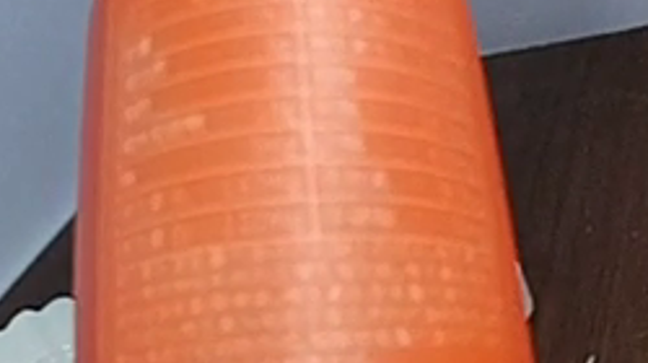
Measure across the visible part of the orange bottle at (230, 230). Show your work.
Physical span ≈ 4.7 cm
Opposite edges: (79, 230), (511, 230)
Apparent span = 511 − 79 = 432 px
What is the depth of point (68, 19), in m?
0.909
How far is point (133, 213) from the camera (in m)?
0.087
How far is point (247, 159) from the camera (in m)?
0.084
